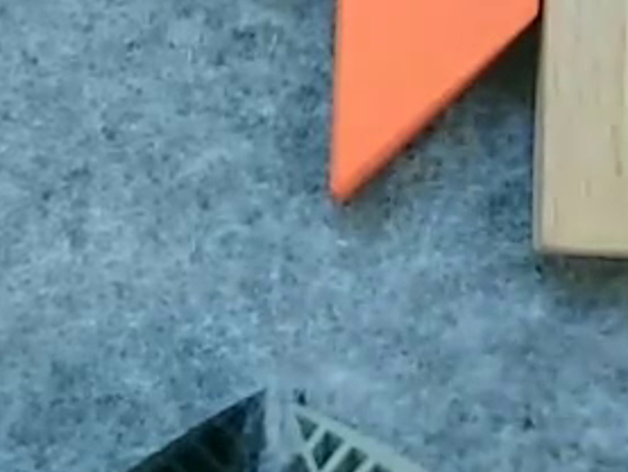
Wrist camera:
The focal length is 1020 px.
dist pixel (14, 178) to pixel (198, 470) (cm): 5.0
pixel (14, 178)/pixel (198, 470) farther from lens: pixel (14, 178)
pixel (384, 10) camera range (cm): 12.4
